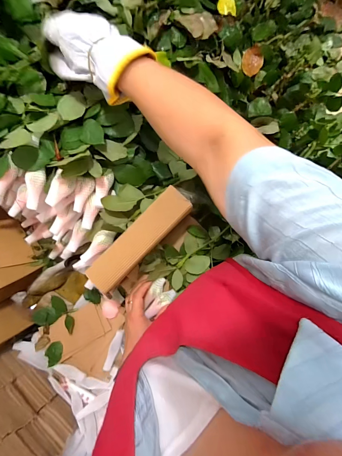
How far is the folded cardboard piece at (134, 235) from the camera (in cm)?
42.5
